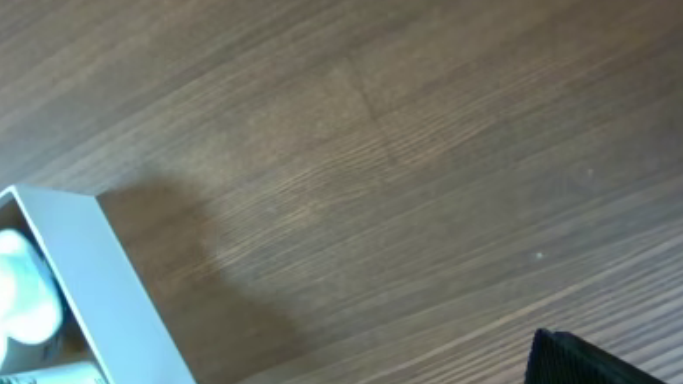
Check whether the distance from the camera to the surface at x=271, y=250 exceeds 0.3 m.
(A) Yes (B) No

(A)

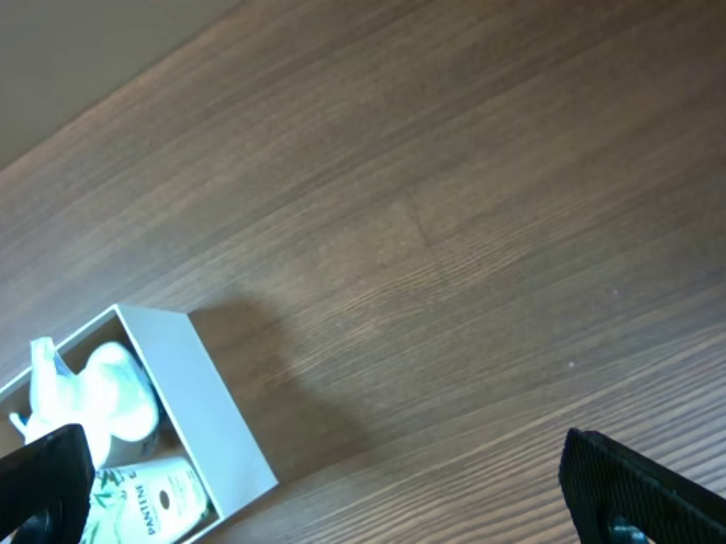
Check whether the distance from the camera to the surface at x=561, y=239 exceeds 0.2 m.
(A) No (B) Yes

(B)

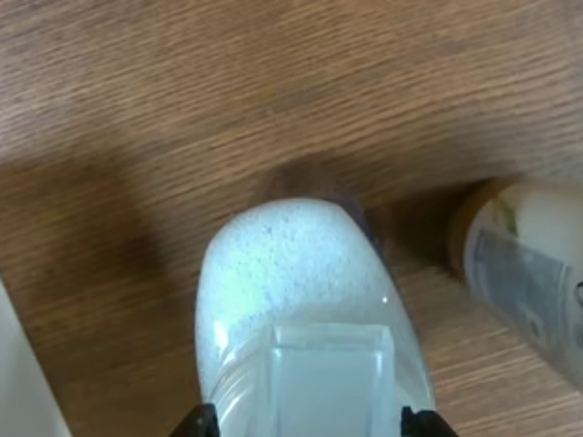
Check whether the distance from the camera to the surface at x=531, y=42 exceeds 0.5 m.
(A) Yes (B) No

(B)

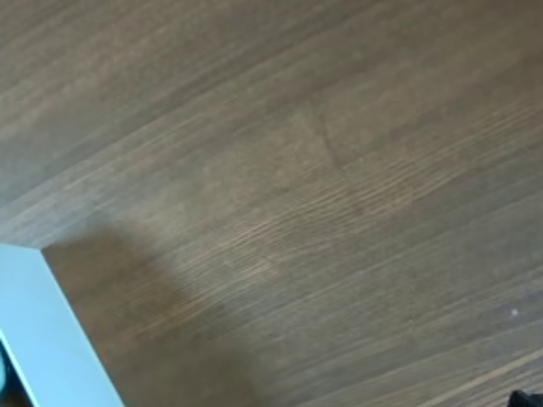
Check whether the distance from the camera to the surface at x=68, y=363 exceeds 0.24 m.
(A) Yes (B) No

(A)

